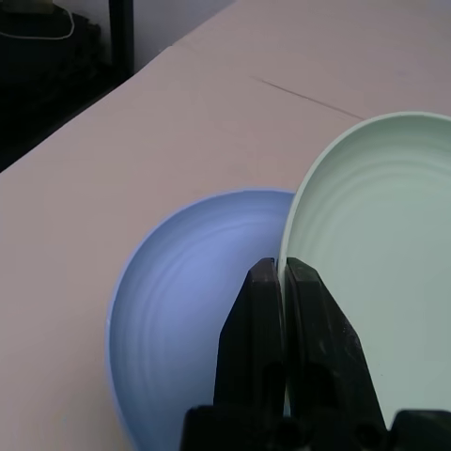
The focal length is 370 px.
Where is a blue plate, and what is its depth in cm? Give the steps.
Pixel: (181, 279)
Opposite edges: (126, 428), (232, 192)
Span in pixels = sqrt((232 - 126)^2 + (428 - 192)^2) = 259 px
True span ≈ 14.3 cm
Depth = focal length * true span / span in pixels = 370 * 14.3 / 259 = 20.4 cm
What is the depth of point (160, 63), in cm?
38.0
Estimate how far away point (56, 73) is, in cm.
125.0
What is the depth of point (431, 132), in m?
0.170
